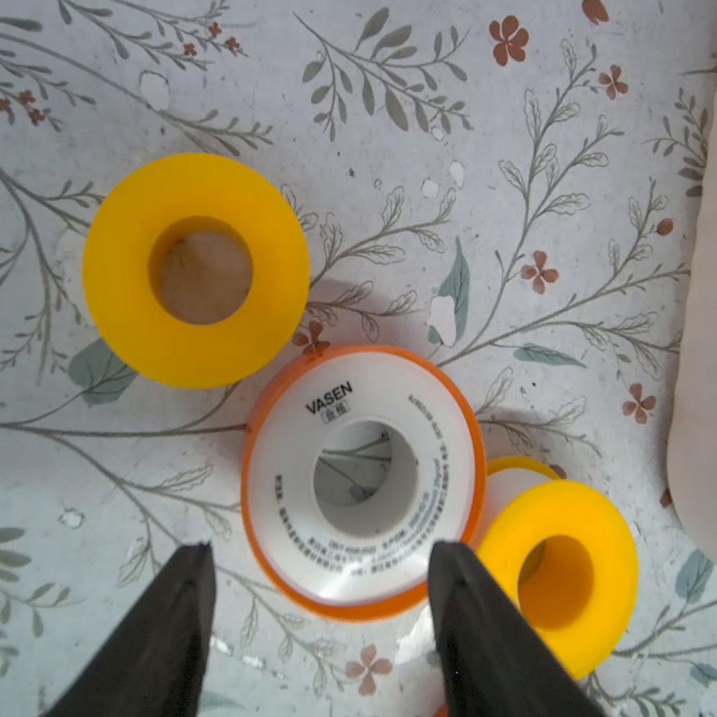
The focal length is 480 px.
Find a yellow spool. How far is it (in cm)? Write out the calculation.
Location: (190, 193)
Edge pixels: (144, 167), (248, 375)
Apparent size = sqrt((248 - 144)**2 + (375 - 167)**2) = 233 px
Actual size ~ 5.8 cm
Depth = focal length * actual size / apparent size = 480 * 5.8 / 233 = 11.9 cm
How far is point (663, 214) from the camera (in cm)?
18.0
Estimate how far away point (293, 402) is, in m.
0.126
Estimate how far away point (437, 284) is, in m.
0.162
